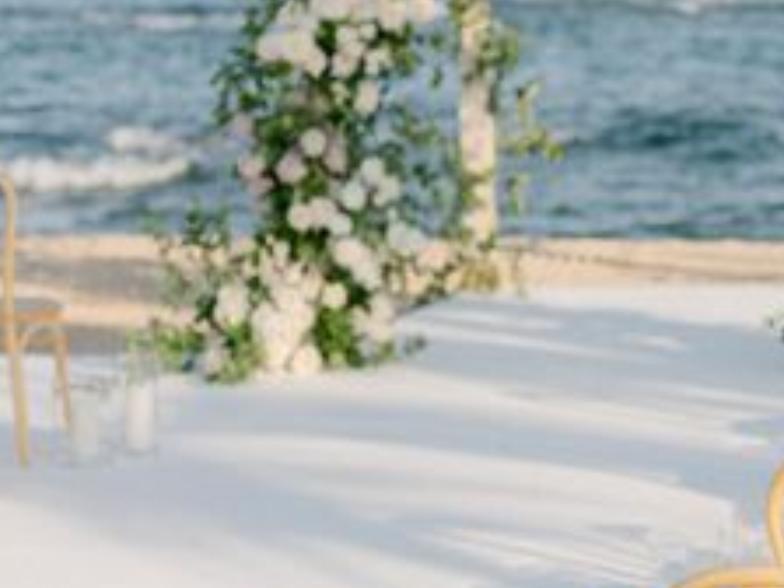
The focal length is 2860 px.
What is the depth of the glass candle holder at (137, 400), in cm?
854.7
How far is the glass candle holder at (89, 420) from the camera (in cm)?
842.2
